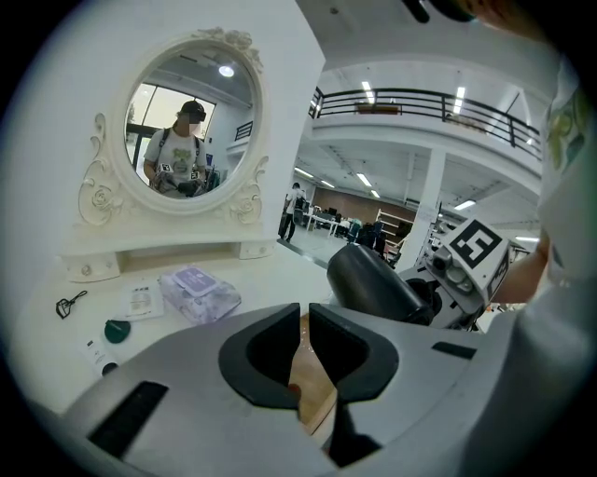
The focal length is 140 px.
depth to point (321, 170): 4.47 metres
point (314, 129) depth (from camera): 2.80 metres
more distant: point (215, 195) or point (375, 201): Point (375, 201)
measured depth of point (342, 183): 4.42 metres
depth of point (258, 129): 0.46 metres
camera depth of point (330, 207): 4.82 metres
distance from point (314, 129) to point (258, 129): 3.16 metres
